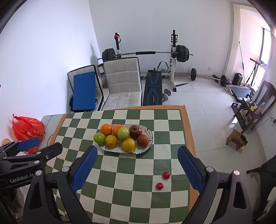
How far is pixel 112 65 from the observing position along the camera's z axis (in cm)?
110.9

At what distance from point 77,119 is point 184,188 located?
75.6 cm

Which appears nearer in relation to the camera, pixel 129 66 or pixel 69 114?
pixel 69 114

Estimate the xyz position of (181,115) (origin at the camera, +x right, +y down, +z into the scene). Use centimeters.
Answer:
(26.4, 1.9, 60.8)

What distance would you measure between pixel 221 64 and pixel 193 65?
862 millimetres

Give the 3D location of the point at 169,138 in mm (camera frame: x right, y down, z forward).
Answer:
(160, 132, 519)

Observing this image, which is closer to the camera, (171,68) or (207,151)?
(207,151)

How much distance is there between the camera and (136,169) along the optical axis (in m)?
0.426

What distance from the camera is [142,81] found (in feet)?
7.435

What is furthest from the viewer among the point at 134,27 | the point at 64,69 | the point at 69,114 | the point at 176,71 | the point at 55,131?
the point at 176,71

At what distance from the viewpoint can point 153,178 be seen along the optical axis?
39.2 centimetres

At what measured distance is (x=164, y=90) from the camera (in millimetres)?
1847

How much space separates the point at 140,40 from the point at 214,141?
220.7 cm

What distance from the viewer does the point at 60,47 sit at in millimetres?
889

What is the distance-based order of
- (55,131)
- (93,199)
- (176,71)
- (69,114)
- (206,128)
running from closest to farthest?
1. (93,199)
2. (55,131)
3. (69,114)
4. (206,128)
5. (176,71)

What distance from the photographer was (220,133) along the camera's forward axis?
4.069 feet

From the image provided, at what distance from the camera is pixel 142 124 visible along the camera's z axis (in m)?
0.593

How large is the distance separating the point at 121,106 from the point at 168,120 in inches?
26.57

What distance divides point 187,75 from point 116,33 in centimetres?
183.9

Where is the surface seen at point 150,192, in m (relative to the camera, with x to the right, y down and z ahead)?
(0.054, 0.332, 0.349)

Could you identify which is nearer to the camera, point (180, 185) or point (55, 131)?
point (180, 185)

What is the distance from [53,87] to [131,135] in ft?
3.533

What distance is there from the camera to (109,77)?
47.28 inches
